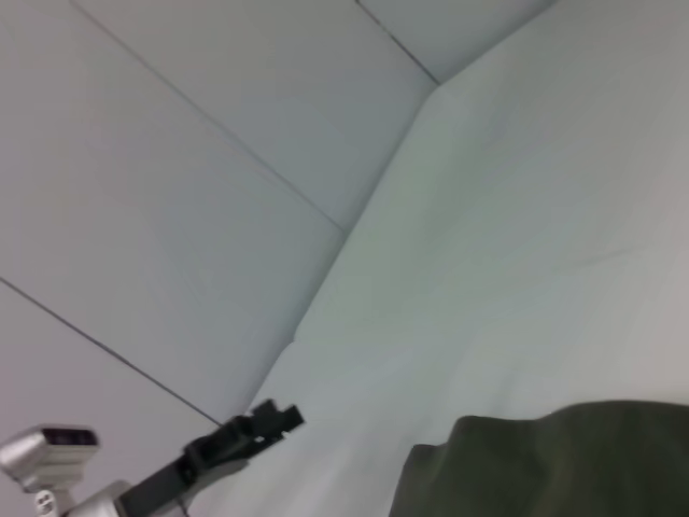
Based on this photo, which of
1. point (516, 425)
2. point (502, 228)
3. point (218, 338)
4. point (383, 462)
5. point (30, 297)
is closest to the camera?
point (516, 425)

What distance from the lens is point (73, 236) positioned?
889 mm

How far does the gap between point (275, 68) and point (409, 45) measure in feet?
0.895

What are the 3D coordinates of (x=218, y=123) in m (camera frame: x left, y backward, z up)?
(0.206, -1.019, 0.214)

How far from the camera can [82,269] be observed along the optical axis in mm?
888

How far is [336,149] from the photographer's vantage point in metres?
1.129

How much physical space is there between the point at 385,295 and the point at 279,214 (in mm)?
309

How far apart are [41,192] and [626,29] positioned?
0.755 meters

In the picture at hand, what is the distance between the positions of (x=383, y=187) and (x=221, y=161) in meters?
0.279

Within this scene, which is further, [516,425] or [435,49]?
[435,49]

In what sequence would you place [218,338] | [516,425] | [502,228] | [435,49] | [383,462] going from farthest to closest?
[435,49] > [218,338] > [502,228] > [383,462] > [516,425]

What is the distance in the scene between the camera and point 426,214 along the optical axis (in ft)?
2.893

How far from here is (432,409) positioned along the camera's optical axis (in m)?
0.574

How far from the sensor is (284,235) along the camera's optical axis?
1053 millimetres

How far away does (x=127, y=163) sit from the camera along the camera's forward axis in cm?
93.9

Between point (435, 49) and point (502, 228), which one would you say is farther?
point (435, 49)

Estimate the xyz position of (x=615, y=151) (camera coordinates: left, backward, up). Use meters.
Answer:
(-0.244, -0.607, 0.101)

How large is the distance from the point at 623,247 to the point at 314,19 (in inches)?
31.25

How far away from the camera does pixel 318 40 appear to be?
1.134m

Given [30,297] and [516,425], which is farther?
[30,297]

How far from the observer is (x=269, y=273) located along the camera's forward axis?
102.9 centimetres

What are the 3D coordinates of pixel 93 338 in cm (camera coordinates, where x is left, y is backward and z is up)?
(34.6, -88.3, -10.5)

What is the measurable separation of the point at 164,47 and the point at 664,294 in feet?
2.655
